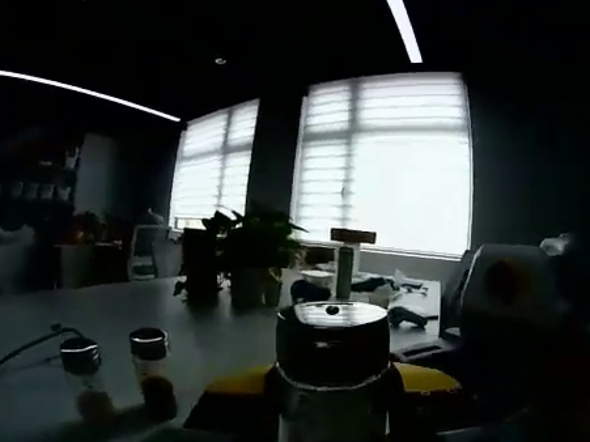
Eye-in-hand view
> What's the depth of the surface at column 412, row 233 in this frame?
2.16 m
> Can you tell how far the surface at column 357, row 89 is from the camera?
2.53 m
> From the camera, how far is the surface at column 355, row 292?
1.23 m
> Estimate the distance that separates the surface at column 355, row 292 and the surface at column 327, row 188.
1.53 m
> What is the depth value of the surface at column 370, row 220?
2.37 m
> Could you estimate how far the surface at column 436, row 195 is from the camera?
2.07 m
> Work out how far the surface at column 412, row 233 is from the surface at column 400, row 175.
0.52 m
